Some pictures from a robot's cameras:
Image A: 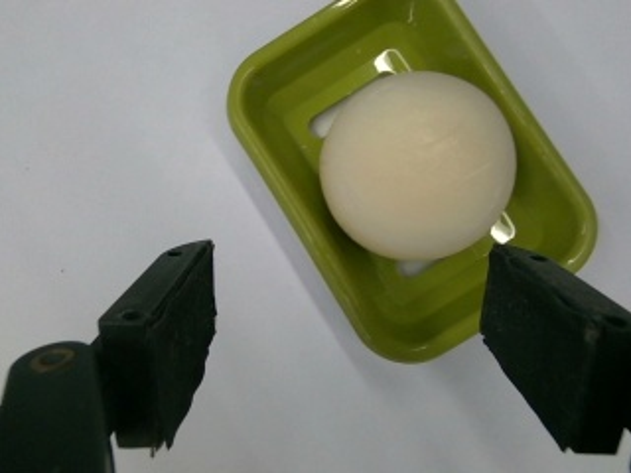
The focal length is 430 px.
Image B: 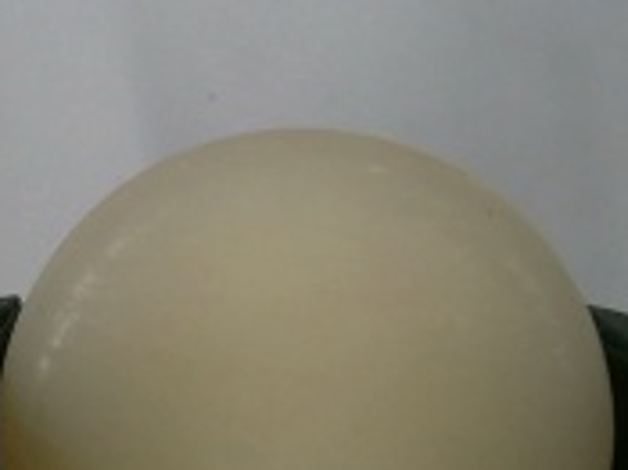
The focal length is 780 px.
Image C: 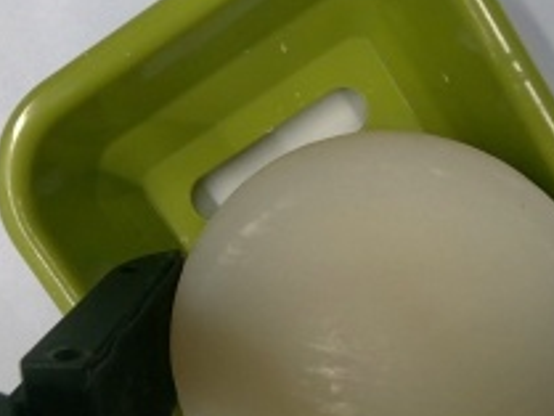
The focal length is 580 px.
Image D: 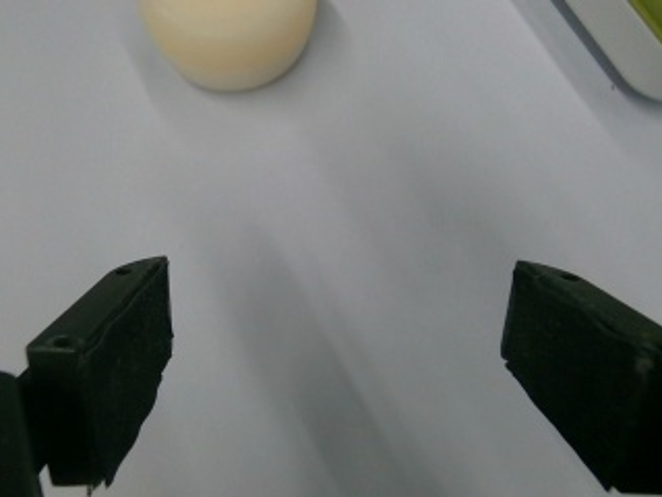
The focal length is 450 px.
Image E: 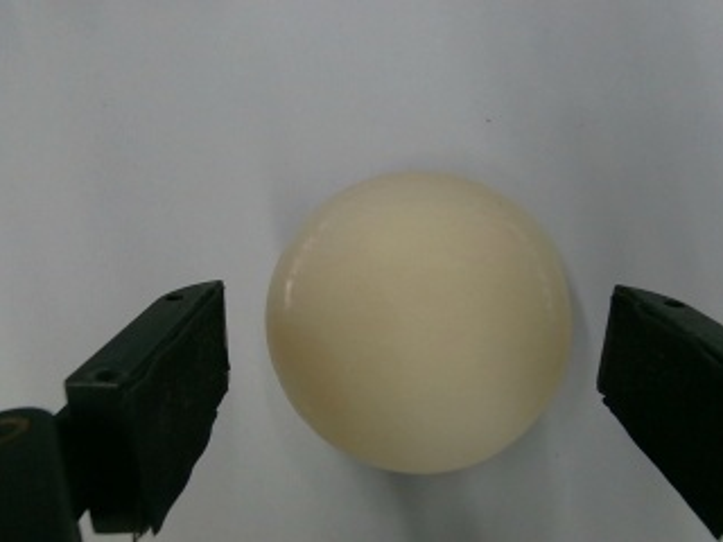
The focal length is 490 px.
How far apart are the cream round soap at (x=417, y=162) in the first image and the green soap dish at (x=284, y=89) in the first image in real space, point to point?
6.7 cm
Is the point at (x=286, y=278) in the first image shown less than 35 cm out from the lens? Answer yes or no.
yes
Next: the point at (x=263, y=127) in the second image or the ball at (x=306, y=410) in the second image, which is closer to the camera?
the ball at (x=306, y=410) in the second image
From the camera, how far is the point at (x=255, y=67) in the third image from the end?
11.7 cm
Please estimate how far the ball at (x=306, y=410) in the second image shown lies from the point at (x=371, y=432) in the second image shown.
0.6 cm
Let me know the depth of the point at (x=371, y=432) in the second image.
7.2 cm
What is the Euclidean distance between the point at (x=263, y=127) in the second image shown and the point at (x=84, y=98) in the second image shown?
3.8 cm
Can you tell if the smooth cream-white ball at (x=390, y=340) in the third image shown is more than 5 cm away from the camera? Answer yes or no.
yes
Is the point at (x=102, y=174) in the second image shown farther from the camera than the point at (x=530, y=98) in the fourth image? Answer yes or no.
no
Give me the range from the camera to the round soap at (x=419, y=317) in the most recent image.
9.8 cm
